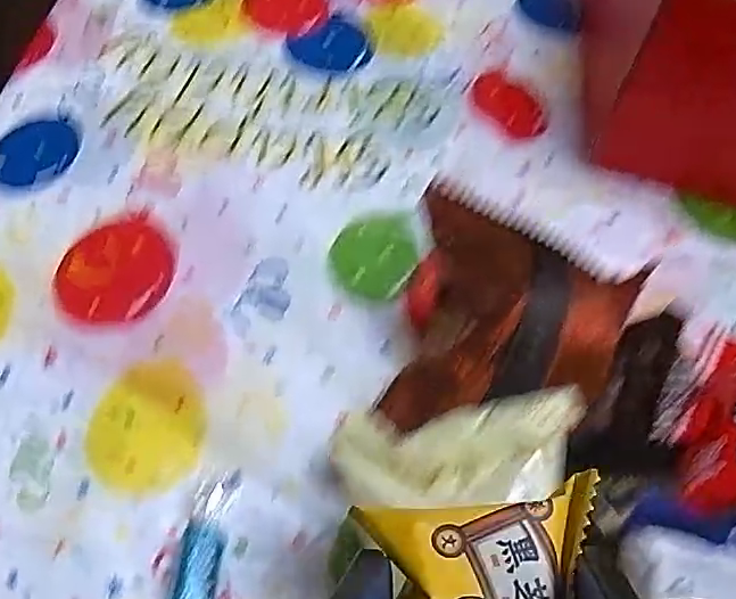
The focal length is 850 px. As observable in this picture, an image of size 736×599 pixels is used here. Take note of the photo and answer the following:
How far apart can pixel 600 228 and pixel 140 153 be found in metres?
0.19

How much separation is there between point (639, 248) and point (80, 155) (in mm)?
233

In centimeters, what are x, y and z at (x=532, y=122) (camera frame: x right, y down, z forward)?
(7.3, -8.1, 37.5)

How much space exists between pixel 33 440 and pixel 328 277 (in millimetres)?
120

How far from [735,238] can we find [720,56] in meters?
0.09

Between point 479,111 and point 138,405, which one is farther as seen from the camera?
point 479,111

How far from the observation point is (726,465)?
258mm

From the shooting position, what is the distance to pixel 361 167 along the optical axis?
13.56 inches

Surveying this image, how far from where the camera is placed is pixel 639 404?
0.26 m

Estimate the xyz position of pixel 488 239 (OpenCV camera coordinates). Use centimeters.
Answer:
(3.7, -1.9, 26.3)

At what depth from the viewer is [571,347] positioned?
248mm

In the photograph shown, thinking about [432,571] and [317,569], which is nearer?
[432,571]

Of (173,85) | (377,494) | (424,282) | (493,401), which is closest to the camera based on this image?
(377,494)

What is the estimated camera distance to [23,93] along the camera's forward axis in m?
0.35

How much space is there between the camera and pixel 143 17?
1.270ft

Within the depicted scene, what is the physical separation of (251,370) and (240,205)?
0.239 ft

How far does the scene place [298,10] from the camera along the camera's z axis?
0.40m

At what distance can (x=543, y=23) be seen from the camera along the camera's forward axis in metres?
0.42

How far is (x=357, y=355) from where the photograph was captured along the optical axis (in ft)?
0.96

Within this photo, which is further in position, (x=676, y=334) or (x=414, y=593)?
(x=676, y=334)

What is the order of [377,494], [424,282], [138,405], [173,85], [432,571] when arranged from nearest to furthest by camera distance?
[432,571]
[377,494]
[138,405]
[424,282]
[173,85]

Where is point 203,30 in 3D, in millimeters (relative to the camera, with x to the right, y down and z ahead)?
(-80, -127, 385)

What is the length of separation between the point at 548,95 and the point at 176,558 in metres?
0.27
